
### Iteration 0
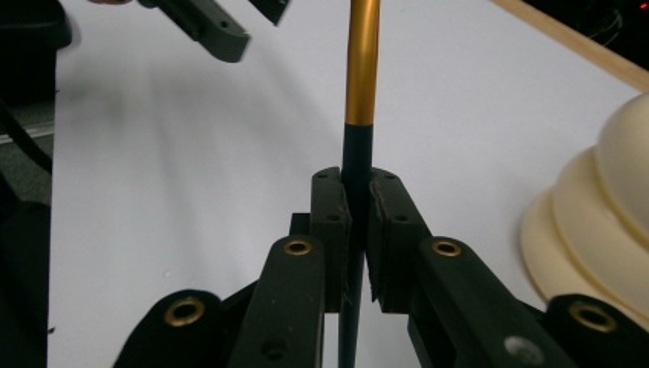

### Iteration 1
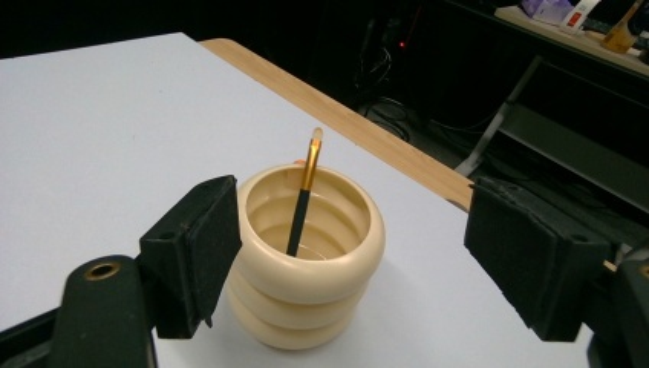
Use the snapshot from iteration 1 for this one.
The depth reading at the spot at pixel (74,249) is 26.6 centimeters.
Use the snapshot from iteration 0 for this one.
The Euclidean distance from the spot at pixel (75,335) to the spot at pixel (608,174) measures 25.2 centimeters.
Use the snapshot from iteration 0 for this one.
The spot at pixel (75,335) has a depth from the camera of 16.0 centimeters.
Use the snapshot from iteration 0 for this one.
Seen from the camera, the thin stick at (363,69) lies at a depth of 8.8 centimeters.
